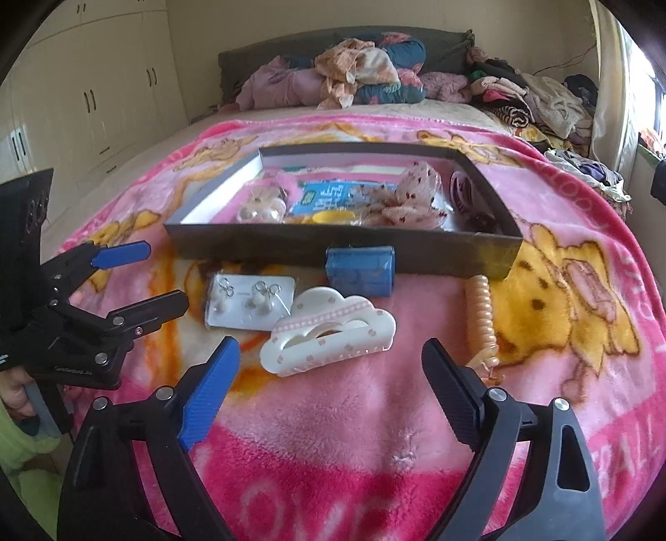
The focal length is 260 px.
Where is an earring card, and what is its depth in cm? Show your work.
Pixel: (250, 304)
Endpoints: (248, 330), (251, 274)
Span in the image = sqrt((251 - 248)**2 + (330 - 274)**2) = 56 px
Actual span ~ 4.1 cm
Distance from the camera = focal length * actual span / span in the image = 260 * 4.1 / 56 = 19.0 cm
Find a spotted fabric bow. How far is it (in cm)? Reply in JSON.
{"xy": [412, 196], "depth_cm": 20.0}
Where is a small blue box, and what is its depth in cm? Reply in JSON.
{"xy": [360, 271], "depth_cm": 15.5}
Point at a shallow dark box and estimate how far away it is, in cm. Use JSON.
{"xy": [291, 246], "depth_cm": 18.5}
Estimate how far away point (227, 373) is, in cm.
9.6
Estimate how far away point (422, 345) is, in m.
0.145
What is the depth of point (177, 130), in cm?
216.2
